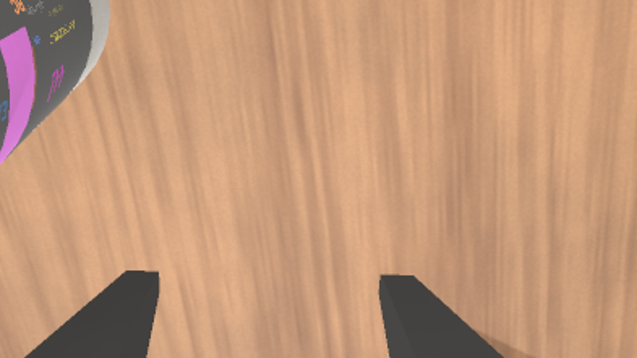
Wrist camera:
Moving straight along its axis, the tool tip reaches the level of the point at (584, 206) after 5.7 centimetres.
To be in line with the point at (584, 206), the fingertips should slide 8.6 centimetres right.
